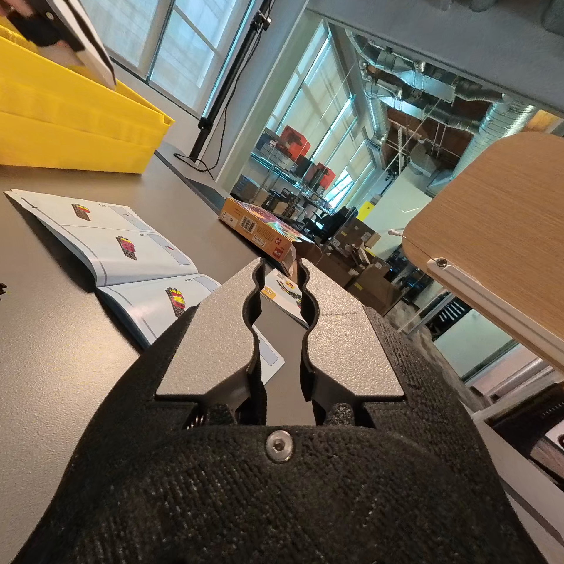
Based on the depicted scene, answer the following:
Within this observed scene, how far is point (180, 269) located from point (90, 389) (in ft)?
0.452

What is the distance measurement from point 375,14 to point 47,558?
371.1 centimetres

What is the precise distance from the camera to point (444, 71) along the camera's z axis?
2709 millimetres

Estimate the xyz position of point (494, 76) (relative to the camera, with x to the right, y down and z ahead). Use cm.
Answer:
(180.0, -173.8, 200.1)

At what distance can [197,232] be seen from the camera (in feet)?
1.170

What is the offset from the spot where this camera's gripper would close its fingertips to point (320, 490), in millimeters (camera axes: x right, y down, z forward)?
(7, 52, -109)

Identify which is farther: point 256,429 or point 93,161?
point 93,161

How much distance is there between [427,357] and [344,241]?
210.3 centimetres

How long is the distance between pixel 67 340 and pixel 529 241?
46.1cm

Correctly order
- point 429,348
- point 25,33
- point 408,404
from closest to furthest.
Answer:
1. point 408,404
2. point 25,33
3. point 429,348

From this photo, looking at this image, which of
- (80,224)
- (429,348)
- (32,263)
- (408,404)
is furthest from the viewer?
(429,348)

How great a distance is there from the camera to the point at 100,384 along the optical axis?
5.11 inches

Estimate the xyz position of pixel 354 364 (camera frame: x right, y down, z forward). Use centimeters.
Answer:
(2.2, 2.5, 7.2)

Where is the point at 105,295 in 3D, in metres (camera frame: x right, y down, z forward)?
(-0.130, 0.010, 0.175)

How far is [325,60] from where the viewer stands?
12.615ft

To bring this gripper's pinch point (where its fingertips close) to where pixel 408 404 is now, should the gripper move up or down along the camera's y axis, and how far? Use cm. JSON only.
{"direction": "down", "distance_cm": 4.5}

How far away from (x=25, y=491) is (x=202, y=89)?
379.8cm

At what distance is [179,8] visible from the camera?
2.266 meters

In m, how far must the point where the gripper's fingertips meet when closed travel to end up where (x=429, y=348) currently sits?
4.467

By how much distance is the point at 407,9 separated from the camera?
2233mm

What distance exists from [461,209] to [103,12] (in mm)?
3168

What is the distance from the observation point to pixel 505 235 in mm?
301

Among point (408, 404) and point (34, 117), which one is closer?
point (408, 404)

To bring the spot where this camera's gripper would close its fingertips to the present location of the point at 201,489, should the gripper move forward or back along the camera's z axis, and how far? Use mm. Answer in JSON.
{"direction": "back", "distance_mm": 109}

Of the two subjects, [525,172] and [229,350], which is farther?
[525,172]

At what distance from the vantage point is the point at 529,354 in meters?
2.980

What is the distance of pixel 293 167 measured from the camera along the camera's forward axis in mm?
4090
